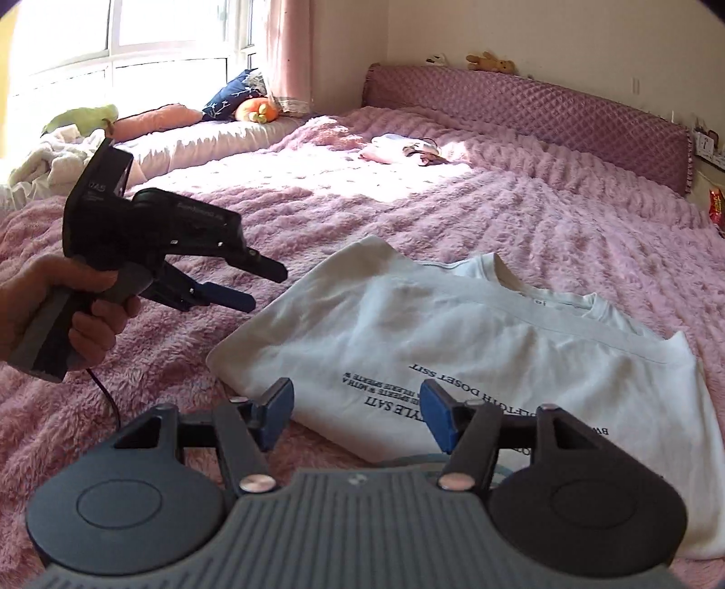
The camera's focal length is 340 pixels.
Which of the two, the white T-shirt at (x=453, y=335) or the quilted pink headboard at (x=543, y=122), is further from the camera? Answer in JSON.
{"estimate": "quilted pink headboard"}

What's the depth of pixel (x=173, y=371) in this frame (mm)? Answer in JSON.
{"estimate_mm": 271}

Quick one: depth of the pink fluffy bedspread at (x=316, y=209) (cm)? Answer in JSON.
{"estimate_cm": 64.1}

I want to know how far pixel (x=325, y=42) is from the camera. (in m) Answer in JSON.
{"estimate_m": 1.427}

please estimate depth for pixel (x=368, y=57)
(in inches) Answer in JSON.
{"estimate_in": 70.6}

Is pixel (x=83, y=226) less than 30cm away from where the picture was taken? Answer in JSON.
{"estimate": true}

